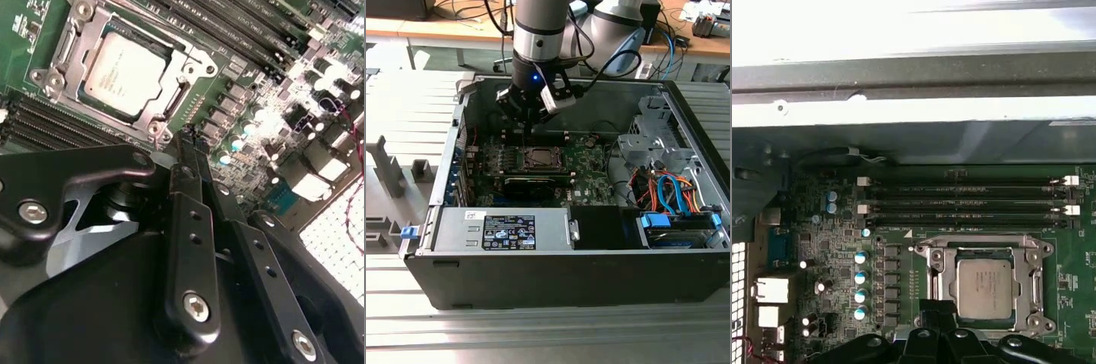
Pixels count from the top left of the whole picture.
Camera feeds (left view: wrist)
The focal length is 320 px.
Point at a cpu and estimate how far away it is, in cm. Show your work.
Pixel: (124, 65)
Endpoints: (95, 61), (158, 94)
Size in pixels = sqrt((158 - 95)^2 + (94 - 61)^2) = 71 px
Real size ≈ 4.3 cm
Depth = focal length * real size / size in pixels = 320 * 4.3 / 71 = 19.4 cm
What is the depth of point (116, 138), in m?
0.226
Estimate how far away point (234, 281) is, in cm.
8.4
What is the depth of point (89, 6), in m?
0.173
